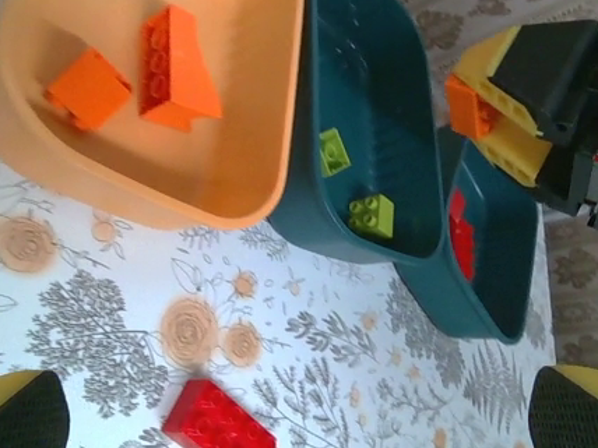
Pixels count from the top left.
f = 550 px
As seen in the picture, which way should the gripper move horizontally to make room between itself and the green brick at (373, 211)? Left
In comparison with the red lego at (215, 430), is the green brick at (373, 211) positioned left or right in the photo? Right
If the green brick at (373, 211) were slid to the red lego at (215, 430), which way would it move in the image, down or up? Down
